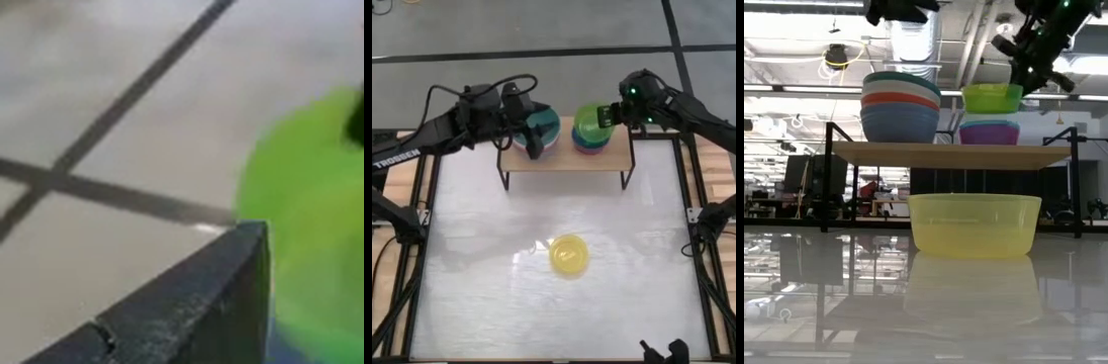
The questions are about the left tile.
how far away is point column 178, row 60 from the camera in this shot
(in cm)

around 247.6 centimetres

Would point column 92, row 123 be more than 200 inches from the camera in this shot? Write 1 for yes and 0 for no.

0

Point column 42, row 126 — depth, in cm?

around 238.6 centimetres

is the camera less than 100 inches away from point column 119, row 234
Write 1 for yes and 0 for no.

1

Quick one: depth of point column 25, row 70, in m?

around 2.668 metres

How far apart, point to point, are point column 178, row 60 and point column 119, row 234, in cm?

around 73.4 centimetres

